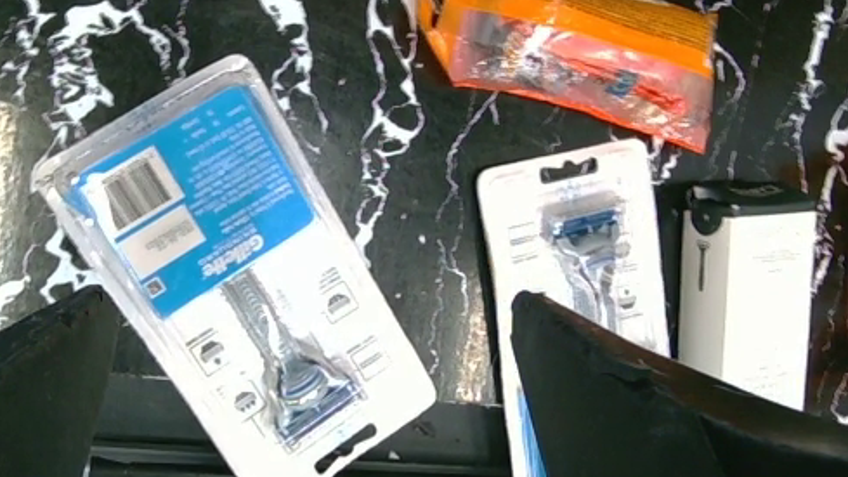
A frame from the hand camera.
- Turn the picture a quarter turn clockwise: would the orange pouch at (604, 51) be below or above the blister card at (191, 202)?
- below
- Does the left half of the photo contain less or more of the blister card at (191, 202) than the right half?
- more
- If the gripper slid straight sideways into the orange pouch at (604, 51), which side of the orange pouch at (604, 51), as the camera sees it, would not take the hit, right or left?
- right
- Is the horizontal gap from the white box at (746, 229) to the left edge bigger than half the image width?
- yes
